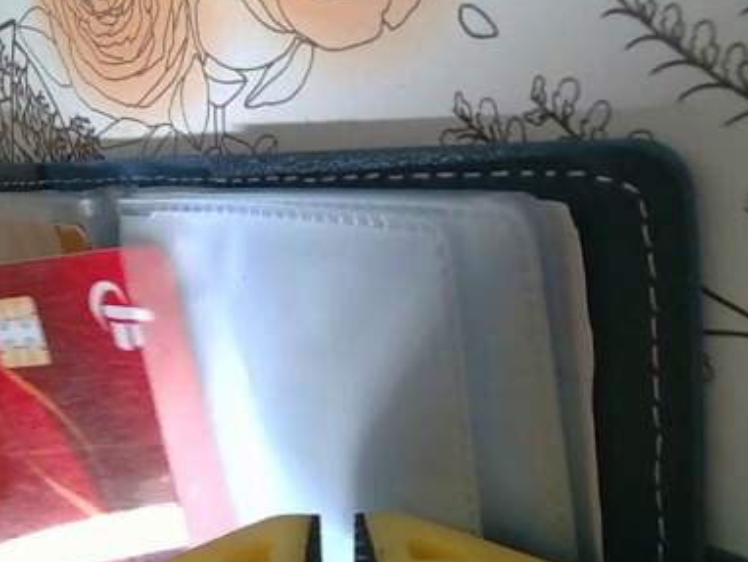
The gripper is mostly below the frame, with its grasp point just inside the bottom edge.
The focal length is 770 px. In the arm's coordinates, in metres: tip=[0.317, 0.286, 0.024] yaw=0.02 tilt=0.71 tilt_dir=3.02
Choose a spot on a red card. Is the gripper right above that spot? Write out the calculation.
Red card: pixel (42, 374)
Where the gripper would land: (361, 531)
Offset right in the image ~ -0.051 m
Offset up in the image ~ 0.010 m
Image right, in the arm's axes = (cos(yaw), sin(yaw)) = (cos(0.02), sin(0.02)) = (1.000, 0.020)
Image up, in the arm's axes = (-sin(yaw), cos(yaw)) = (-0.020, 1.000)
Move = offset right * image right + offset up * image up = -0.051 * (1.000, 0.020) + 0.010 * (-0.020, 1.000) = (-0.051, 0.009) m
New position = tip + move = (0.317, 0.286) + (-0.051, 0.009) = (0.266, 0.295) m
Length of the move = sqrt((-0.051)**2 + 0.009**2) = 0.052 m
Lined up (within 0.02 m)? 0.052 >= 0.02, so no
